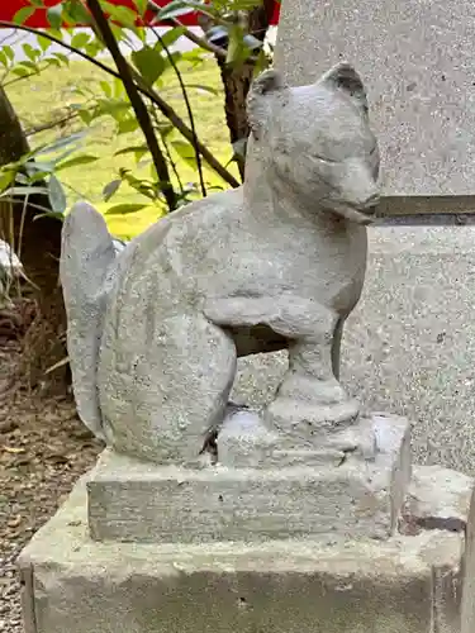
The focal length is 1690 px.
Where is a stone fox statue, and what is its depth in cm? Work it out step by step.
Position in the image: (232, 284)
Endpoints: (107, 439), (365, 94)
Size in the image = sqrt((365 - 107)^2 + (439 - 94)^2) = 431 px
True size ≈ 49.0 cm
Depth = focal length * true size / size in the image = 1690 * 49.0 / 431 = 192.1 cm
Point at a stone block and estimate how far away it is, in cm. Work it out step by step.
Position in the image: (255, 498)
Endpoints: (90, 508), (407, 485)
Size in the image = sqrt((407 - 90)^2 + (508 - 485)^2) = 318 px
True size ≈ 36.0 cm
Depth = focal length * true size / size in the image = 1690 * 36.0 / 318 = 191.3 cm
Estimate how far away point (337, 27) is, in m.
2.335
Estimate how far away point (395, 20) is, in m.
2.308
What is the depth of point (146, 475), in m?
1.929
